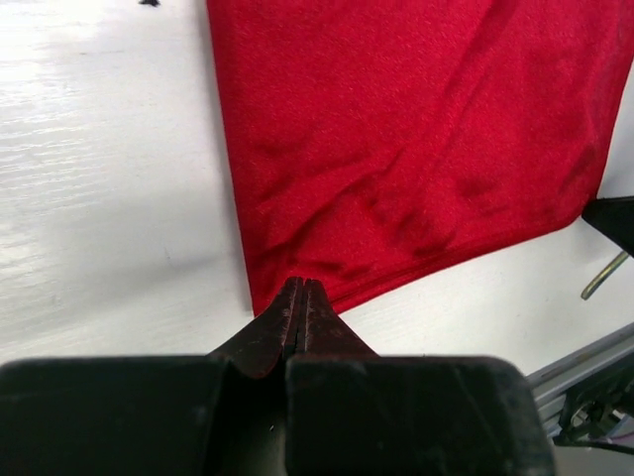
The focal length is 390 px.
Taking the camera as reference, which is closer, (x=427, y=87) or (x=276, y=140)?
(x=276, y=140)

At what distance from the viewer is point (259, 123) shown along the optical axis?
150 mm

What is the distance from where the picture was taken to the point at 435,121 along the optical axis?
18.7 cm

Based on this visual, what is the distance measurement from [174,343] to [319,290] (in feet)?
0.283

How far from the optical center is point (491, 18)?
180mm

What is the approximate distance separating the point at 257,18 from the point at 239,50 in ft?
0.042

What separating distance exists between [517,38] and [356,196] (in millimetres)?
113

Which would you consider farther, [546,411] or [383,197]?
[546,411]

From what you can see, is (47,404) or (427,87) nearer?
(47,404)

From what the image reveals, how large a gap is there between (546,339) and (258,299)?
26.7 cm

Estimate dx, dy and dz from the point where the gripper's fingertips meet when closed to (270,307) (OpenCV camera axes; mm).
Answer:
(-8, 2, -39)

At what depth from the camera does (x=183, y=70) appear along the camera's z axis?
0.136 m

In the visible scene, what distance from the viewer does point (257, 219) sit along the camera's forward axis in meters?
0.166

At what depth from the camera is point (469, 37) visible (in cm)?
17.8

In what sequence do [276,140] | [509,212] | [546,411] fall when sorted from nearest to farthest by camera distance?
[276,140] < [509,212] < [546,411]

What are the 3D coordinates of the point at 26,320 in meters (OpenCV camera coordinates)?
(-0.111, 0.029, 0.145)

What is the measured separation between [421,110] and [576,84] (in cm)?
10.6

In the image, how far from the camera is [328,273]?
0.640ft

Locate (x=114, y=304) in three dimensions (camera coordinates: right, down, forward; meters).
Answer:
(-0.084, 0.025, 0.157)

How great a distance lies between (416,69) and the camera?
0.172 m

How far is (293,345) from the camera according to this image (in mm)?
85

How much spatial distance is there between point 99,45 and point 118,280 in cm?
8.5

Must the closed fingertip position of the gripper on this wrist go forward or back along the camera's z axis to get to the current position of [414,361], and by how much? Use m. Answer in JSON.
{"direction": "back", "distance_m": 0.116}

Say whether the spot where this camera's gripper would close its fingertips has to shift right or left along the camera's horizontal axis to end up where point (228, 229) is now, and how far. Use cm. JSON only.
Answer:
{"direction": "left", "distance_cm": 3.3}

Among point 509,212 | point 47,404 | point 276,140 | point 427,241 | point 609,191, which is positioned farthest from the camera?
point 609,191

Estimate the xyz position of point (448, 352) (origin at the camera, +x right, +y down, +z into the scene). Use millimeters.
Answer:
(89, 76, 269)

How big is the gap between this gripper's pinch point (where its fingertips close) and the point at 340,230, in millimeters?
47
